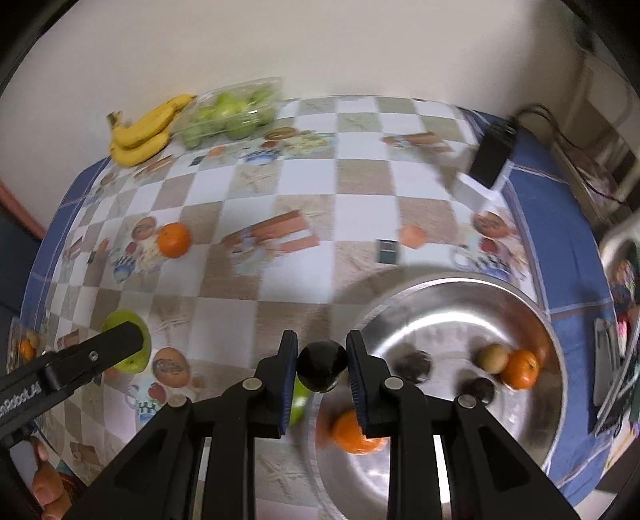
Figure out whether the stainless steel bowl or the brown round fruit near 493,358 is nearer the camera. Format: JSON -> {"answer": "brown round fruit"}
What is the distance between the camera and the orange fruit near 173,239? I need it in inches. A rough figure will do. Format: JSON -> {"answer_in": 9}
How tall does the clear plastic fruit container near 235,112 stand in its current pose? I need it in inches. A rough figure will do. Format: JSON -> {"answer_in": 2}
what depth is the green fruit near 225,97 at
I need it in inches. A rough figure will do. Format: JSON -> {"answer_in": 13}
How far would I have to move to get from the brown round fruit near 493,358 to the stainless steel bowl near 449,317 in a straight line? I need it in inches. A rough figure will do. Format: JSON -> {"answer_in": 2}
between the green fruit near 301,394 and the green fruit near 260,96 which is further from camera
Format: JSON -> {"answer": "green fruit near 260,96"}
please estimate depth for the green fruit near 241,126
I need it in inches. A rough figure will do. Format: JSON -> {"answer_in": 12}
